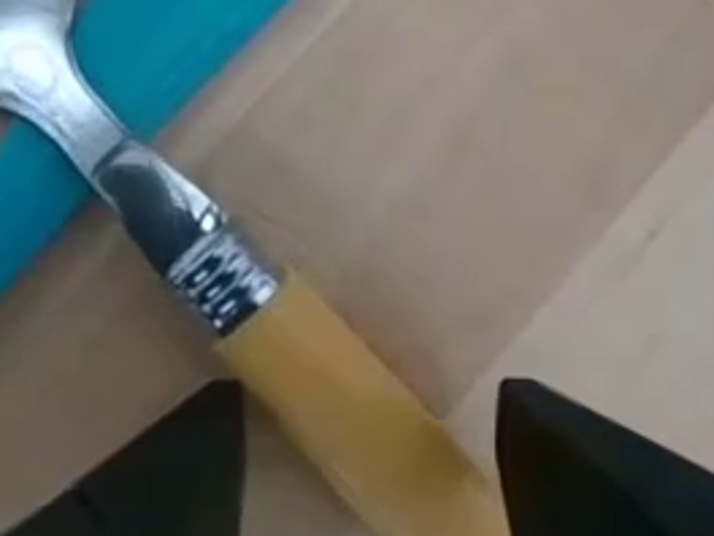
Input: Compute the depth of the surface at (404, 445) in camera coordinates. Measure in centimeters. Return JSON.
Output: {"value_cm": 10.0}
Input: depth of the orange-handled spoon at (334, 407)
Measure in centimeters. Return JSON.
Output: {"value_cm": 9.7}
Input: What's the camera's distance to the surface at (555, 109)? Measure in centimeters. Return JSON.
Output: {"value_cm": 11.6}
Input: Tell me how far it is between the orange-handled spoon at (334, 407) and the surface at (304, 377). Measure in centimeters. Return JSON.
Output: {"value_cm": 0.5}
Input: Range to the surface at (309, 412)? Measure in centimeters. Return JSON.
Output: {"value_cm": 9.7}
